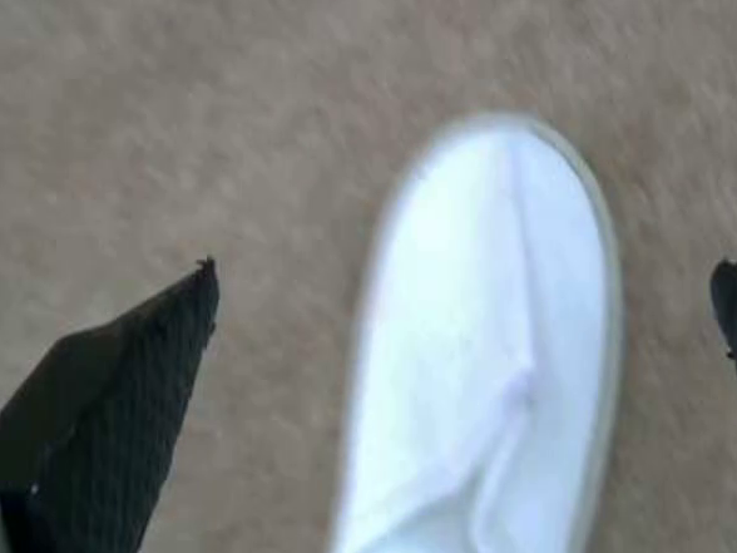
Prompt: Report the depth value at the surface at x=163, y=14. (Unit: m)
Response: 0.368 meters.

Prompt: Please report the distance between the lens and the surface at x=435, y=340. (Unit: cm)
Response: 23.0 centimeters.

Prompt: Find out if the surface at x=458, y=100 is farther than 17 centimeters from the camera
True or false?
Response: True.

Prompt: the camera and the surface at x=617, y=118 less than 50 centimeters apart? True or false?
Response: True.

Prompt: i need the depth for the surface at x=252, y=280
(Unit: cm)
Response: 29.0 centimeters.

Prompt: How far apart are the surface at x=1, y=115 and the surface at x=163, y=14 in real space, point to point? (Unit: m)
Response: 0.102 meters.

